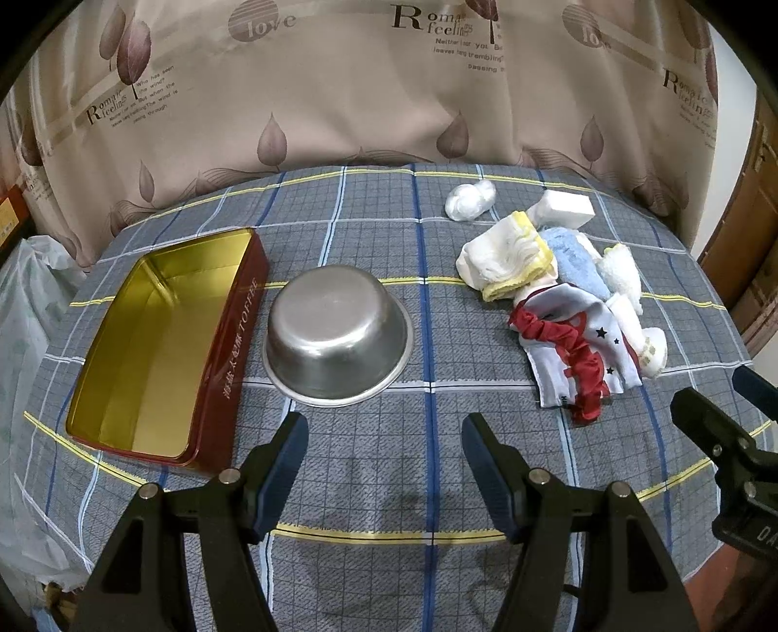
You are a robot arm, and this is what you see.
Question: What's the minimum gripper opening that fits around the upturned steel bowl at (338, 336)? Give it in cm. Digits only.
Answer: 11.4

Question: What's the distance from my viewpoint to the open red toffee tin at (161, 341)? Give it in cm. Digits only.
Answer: 25.5

